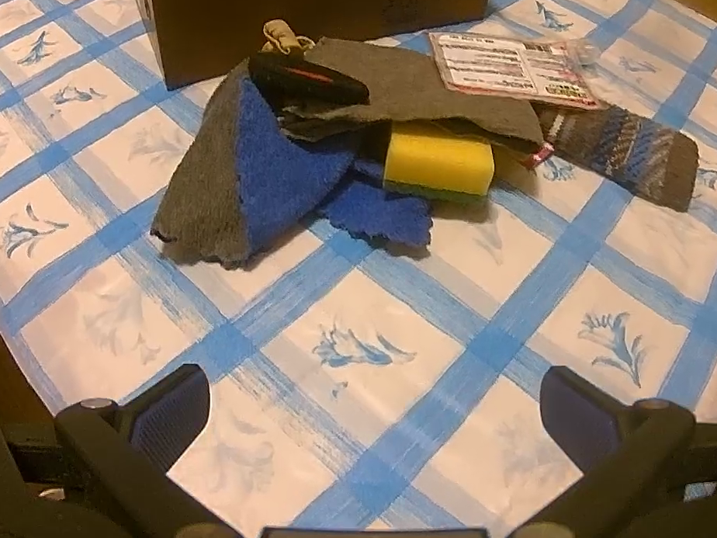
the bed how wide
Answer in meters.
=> no bed in this image
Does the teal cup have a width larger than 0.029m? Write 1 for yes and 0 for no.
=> teal cup not visible
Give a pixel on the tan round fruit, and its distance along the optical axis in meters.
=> not in frame
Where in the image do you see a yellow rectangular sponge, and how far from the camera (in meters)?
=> <438, 164>, 0.375m
